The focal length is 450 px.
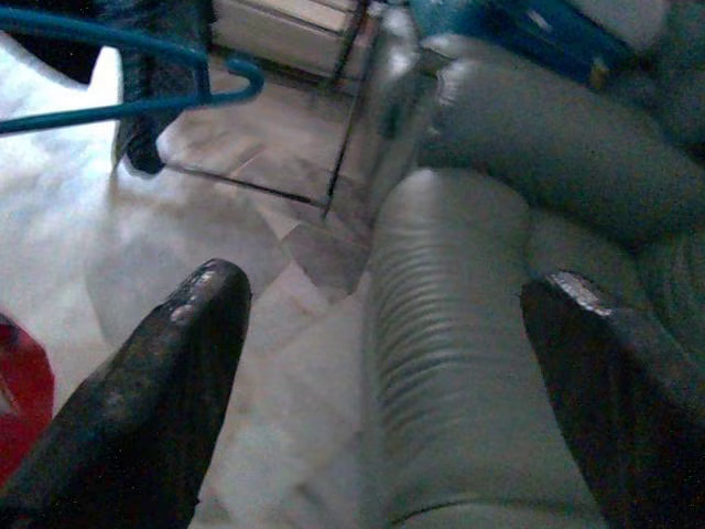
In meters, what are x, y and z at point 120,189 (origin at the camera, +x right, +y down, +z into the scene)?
(-0.519, -0.165, 1.004)

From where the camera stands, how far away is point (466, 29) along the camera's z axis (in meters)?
0.934

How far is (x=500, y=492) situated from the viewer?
15.60 inches

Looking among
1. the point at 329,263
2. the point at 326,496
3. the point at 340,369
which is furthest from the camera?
the point at 329,263

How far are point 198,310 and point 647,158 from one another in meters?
0.945

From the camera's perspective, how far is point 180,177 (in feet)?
3.570

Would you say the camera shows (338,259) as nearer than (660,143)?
No

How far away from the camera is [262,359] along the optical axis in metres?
0.838

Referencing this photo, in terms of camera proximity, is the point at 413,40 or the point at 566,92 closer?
the point at 566,92

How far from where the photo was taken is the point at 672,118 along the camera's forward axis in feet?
3.112

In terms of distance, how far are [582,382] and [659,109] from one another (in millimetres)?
1175

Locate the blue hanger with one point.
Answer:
(121, 109)

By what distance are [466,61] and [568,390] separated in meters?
0.818

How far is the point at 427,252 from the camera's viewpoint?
618 millimetres

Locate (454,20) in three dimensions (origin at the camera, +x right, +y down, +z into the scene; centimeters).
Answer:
(22.2, -51.5, 94.1)

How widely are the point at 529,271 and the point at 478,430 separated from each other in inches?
12.06

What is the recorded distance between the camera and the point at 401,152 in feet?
3.232

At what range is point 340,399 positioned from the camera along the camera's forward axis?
83.5 cm
